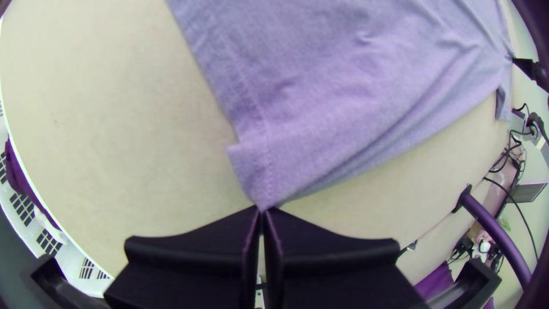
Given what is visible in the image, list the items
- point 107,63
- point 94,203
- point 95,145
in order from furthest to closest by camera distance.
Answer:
point 94,203 > point 95,145 > point 107,63

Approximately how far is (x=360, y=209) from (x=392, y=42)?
151 mm

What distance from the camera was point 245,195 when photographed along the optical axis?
144mm

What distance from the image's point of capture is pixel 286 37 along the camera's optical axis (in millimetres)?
100

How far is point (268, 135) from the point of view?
0.399 ft

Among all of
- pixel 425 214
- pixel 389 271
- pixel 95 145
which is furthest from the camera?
pixel 425 214

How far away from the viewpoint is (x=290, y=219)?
0.078 meters

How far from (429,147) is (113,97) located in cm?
28.1

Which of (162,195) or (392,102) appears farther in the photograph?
(162,195)

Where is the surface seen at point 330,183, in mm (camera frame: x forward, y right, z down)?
(142, 53, 19)

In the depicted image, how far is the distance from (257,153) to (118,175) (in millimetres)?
113

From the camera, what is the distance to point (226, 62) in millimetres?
103

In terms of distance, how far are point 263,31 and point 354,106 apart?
75 mm

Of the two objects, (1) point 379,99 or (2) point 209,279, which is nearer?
(2) point 209,279

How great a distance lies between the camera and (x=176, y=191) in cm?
13.9

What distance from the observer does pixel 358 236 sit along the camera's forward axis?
190mm

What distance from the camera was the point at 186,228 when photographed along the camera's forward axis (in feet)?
0.515

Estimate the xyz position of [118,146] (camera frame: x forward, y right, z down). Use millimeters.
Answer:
(118, -105, -9)

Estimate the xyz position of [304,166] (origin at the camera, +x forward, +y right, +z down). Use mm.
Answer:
(125, 28, 5)

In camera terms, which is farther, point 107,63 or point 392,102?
point 392,102

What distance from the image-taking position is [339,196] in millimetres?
158

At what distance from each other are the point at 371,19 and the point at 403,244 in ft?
0.986

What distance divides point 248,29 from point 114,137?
0.382 ft
